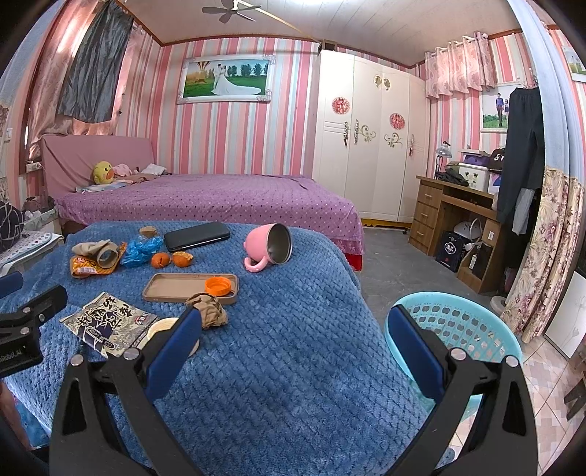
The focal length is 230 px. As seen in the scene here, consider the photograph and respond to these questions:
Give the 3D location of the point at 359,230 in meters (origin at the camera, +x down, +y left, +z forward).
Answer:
(-0.052, -0.354, 1.177)

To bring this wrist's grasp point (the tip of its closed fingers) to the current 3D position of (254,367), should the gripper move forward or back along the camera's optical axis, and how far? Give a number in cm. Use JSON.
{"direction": "forward", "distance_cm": 7.5}

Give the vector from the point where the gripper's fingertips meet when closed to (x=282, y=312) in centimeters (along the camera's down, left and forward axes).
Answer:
(5.9, 1.7, 16.2)

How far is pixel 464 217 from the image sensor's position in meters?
1.708

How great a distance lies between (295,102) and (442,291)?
2.804 metres

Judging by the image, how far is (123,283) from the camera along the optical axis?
0.987ft

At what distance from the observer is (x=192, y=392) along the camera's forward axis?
16.2 centimetres

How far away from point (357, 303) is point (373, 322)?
0.042m

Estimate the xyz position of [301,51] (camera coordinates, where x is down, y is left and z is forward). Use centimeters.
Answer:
(-268.5, -11.1, 236.1)

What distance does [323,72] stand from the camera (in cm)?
204.9

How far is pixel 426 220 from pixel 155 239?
2251 mm

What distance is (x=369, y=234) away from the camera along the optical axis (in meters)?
2.402

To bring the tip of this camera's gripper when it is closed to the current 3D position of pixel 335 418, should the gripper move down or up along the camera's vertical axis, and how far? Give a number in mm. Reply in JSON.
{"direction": "down", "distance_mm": 123}

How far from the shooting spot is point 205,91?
7.980 ft

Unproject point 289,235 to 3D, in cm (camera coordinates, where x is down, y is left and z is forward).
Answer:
(-1.0, 0.8, 45.0)

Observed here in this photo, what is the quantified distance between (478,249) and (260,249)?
5.963 feet

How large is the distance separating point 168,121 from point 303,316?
336.5cm

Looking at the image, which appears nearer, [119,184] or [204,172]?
[119,184]

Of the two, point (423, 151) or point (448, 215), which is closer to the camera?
point (448, 215)

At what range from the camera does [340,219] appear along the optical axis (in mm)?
1164

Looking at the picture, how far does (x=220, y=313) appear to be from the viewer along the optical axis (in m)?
0.250

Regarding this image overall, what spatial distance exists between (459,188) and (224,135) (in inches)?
110.68

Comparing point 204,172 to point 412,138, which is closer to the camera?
point 412,138

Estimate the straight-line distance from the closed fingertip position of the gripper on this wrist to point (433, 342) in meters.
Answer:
0.080

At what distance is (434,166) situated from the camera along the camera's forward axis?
96.21 inches

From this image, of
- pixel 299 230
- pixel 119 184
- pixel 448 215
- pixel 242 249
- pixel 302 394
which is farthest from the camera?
pixel 448 215

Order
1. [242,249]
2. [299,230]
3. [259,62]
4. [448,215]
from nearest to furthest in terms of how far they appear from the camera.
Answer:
[242,249] < [299,230] < [448,215] < [259,62]
